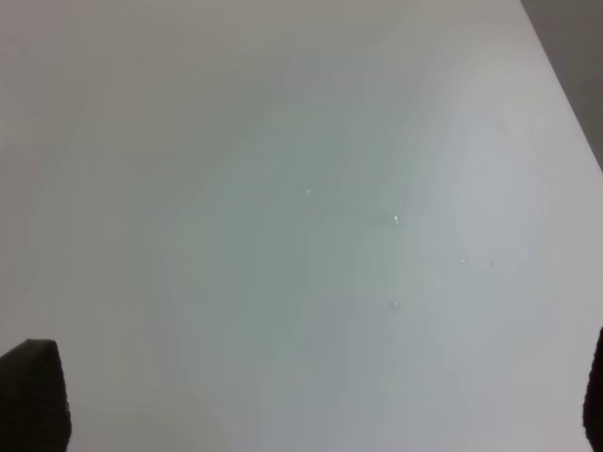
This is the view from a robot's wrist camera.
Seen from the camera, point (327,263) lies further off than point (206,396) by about 5.9 cm.
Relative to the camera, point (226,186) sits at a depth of 43.6 cm.
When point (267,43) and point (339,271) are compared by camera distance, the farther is point (267,43).
